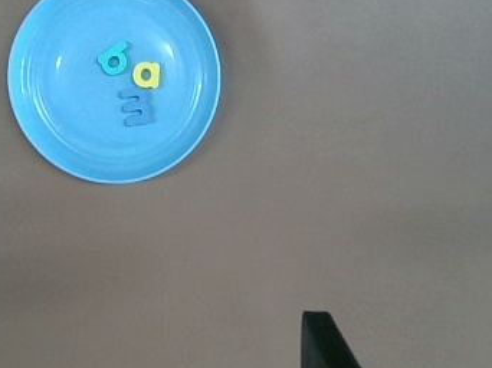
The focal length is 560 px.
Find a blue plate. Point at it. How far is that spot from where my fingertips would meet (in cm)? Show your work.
Where the fingertips would meet: at (139, 324), depth ≈ 16.4 cm
Blue plate: at (101, 135), depth ≈ 54.0 cm
Ahead = object depth − fingertip depth = 54.0 − 16.4 = 37.6 cm
Right of the fingertips ≈ -6.0 cm
Down from the fingertips ≈ -4.1 cm
Straight-line distance = √(ahead² + right² + down²) = √(37.6² + (-6.0)² + (-4.1)²) = 38.3 cm
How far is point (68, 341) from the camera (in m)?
0.557
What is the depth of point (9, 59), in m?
0.515
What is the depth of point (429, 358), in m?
0.564
